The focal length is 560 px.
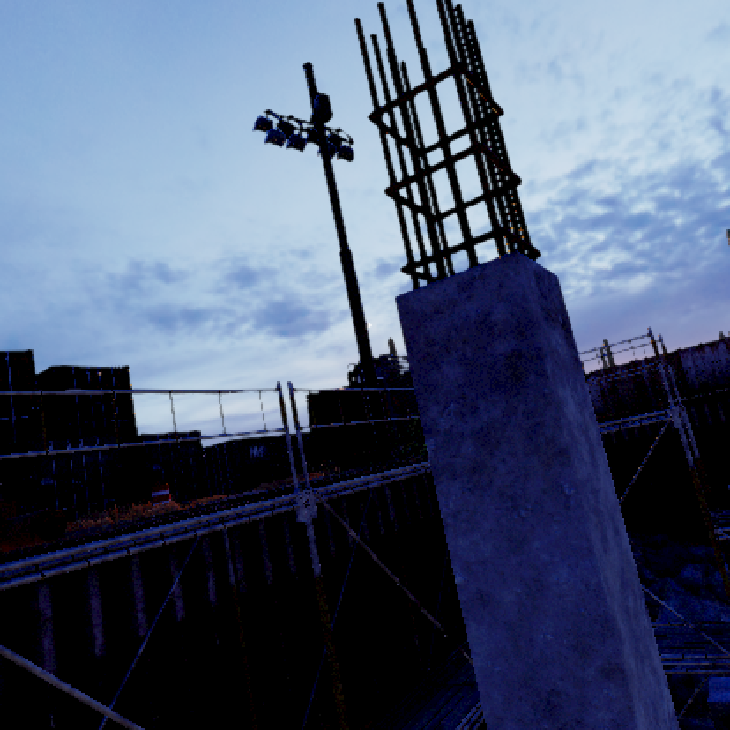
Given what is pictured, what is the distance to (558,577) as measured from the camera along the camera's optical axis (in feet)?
6.93

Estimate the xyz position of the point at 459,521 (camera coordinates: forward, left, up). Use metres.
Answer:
(2.36, -0.41, -0.65)

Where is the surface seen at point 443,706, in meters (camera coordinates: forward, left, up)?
(9.46, -1.35, -5.69)

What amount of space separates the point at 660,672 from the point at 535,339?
156cm

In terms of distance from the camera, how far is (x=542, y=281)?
2457mm

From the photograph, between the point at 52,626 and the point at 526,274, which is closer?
the point at 526,274

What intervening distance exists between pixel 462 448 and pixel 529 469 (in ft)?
0.98

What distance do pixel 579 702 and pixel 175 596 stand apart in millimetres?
6218

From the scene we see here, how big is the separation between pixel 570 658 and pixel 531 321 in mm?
1286

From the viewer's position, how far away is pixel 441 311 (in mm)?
2436

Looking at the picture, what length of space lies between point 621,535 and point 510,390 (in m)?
0.88

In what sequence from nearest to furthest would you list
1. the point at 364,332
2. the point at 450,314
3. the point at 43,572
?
the point at 450,314
the point at 43,572
the point at 364,332

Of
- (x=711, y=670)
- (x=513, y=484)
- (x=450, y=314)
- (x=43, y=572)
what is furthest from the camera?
(x=711, y=670)

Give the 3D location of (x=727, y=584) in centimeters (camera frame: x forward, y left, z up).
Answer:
(846, -575, -347)

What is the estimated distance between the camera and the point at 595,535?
82.7 inches

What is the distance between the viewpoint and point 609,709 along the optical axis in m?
1.99

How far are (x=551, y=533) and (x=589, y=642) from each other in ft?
1.33

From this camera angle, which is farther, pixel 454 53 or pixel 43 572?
pixel 43 572

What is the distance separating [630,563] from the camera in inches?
95.4

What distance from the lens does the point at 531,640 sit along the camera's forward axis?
216 cm

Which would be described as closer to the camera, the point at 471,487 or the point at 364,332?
the point at 471,487

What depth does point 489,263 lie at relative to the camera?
2313 mm

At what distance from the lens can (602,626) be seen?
201cm
